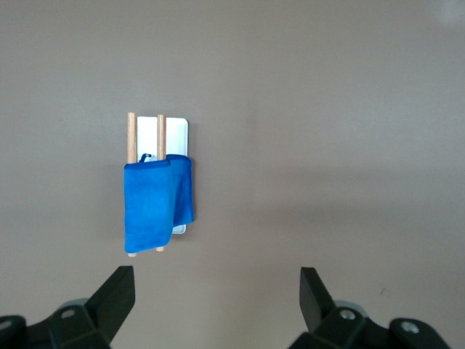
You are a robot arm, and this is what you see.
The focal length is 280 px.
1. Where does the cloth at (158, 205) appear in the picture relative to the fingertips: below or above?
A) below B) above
B)
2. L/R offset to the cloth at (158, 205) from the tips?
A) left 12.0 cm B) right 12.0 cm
A)
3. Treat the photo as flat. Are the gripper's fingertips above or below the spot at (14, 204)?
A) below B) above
A)
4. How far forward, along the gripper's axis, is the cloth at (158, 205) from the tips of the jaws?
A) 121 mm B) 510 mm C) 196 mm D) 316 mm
D)
